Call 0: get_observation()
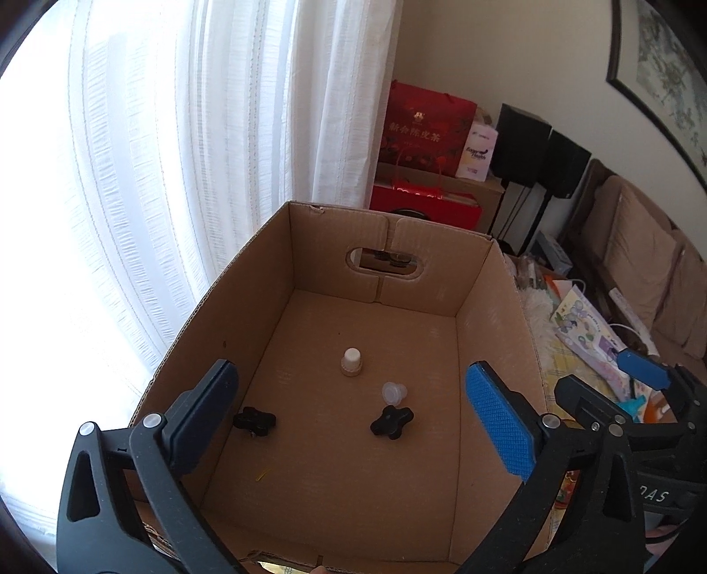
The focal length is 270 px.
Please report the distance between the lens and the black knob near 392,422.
Approx. 23.9 centimetres.

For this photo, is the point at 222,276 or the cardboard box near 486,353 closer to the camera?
The point at 222,276.

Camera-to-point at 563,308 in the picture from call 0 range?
Approx. 41.6 centimetres.

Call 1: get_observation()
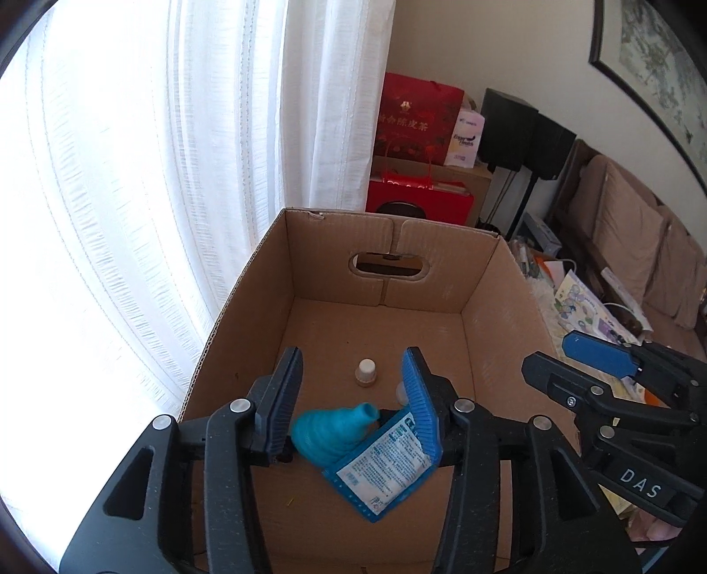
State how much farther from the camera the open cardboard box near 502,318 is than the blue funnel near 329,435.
Approx. 6.1 centimetres.

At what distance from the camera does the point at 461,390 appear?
Approx. 29.0 centimetres.

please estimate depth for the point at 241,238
Approx. 23.6 centimetres.

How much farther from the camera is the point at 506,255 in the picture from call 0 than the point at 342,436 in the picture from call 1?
54.8 centimetres.

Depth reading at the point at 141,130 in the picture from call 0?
Approx. 13.3 centimetres.

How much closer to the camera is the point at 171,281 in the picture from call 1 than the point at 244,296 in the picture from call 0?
5.5 centimetres.

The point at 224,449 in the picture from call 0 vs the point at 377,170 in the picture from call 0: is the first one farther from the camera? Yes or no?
No.

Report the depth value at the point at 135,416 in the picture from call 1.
Approx. 20.4 centimetres.

